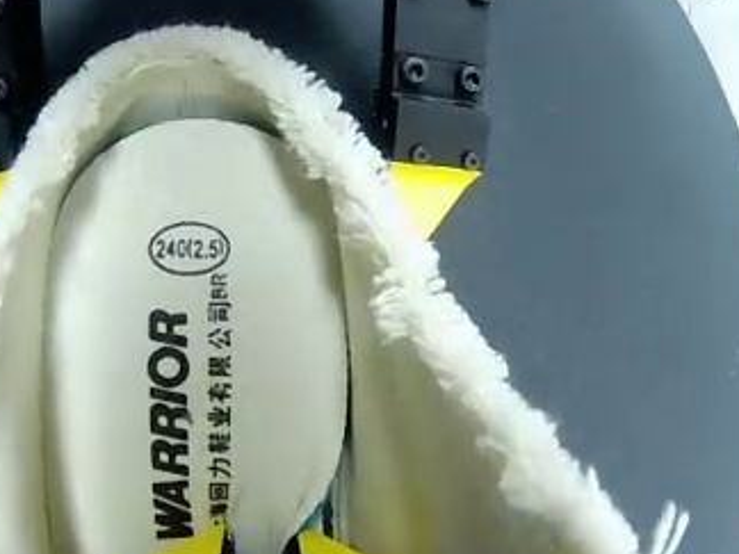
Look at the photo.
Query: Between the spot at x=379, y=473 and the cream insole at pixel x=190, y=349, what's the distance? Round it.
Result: 5 cm.
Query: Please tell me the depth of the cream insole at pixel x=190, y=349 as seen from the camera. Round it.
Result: 10 cm.
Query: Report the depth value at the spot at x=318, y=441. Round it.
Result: 10 cm.
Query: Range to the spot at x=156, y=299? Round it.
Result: 10 cm.
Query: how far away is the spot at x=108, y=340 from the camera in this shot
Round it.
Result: 9 cm.
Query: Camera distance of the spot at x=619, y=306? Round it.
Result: 15 cm.
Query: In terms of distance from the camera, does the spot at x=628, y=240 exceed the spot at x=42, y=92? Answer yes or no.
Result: Yes.
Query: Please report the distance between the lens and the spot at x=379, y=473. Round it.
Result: 9 cm.
